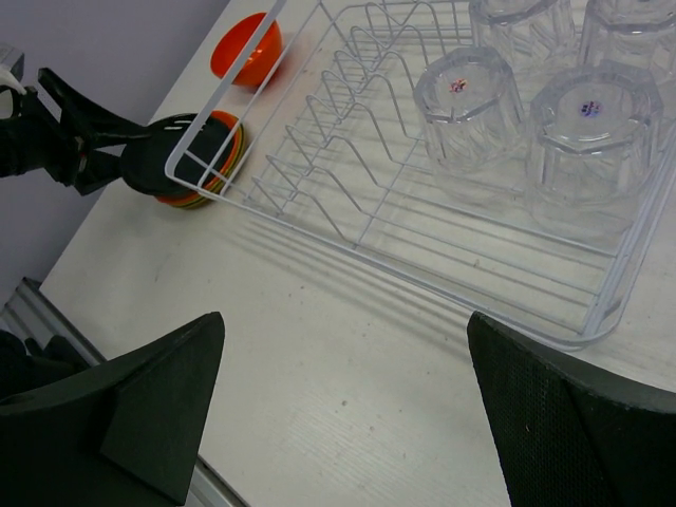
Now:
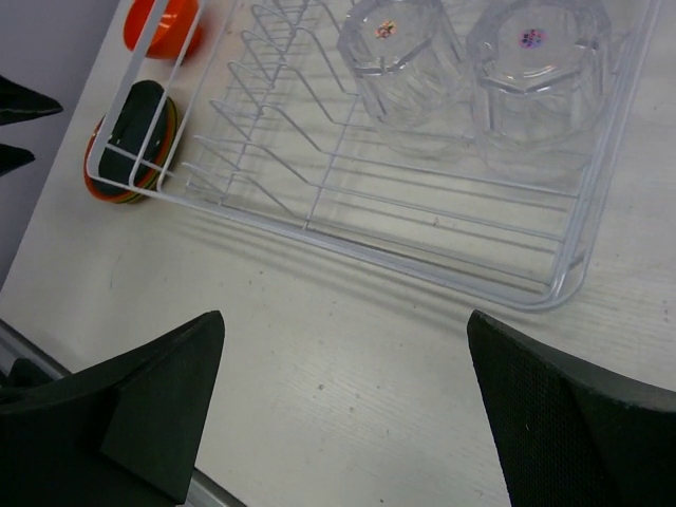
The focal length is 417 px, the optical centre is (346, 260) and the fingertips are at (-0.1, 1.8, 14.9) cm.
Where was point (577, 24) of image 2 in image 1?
[632, 102]
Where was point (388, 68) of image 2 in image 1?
[457, 117]
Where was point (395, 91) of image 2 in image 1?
[458, 139]
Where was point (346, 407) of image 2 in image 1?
[367, 425]
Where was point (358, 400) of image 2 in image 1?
[379, 421]
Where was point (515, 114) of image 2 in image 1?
[567, 175]
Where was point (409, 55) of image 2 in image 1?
[477, 109]
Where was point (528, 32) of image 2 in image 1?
[587, 103]
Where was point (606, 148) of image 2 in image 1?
[648, 216]
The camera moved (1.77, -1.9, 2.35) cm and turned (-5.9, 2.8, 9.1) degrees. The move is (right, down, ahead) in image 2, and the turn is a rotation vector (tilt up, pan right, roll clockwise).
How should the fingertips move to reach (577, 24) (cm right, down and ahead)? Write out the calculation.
Match in image 1: (632, 102)
Lens distortion: small
With the camera's turn undone = (632, 102) rotated by (5.9, -2.8, -9.1) degrees = (584, 13)
Shift in y = 13 - 24 = -11 px
Pixels from centre = 13 - 260 = -247 px
Depth = (focal length · move down - pixels from centre · move ahead) / shift = (417 · (-1.9) - (-247) · 2.35) / (-11) = (-792.3 - (-580.45)) / (-11) = -211.85 / (-11) = 19.3 cm
Right of the camera ≈ 10.9 cm
Down from the camera ≈ -11.1 cm
From the fingertips = (right, down, depth) - fingertips = (10.9, -11.1, 19.3) - (-0.1, 1.8, 14.9) = (11.0, -12.9, 4.4) cm
Between the fingers? no
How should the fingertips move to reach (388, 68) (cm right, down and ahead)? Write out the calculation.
Match in image 1: (457, 117)
Lens distortion: small
With the camera's turn undone = (457, 117) rotated by (5.9, -2.8, -9.1) degrees = (412, 54)
Shift in x = 412 - 388 = 24 px
Pixels from centre = 412 - 346 = 66 px
Depth = (focal length · move right - pixels from centre · move ahead) / shift = (417 · 1.77 - 66 · 2.35) / 24 = (738.09 - 155.1) / 24 = 582.99 / 24 = 24.3 cm
Right of the camera = (x - centre x) · depth / focal length = (388 - 346) · 24.3 / 417 = 2.4 cm
Down from the camera = (y - centre y) · depth / focal length = (68 - 260) · 24.3 / 417 = -11.2 cm
From the fingertips = (right, down, depth) - fingertips = (2.4, -11.2, 24.3) - (-0.1, 1.8, 14.9) = (2.5, -13.0, 9.4) cm
Between the fingers? no
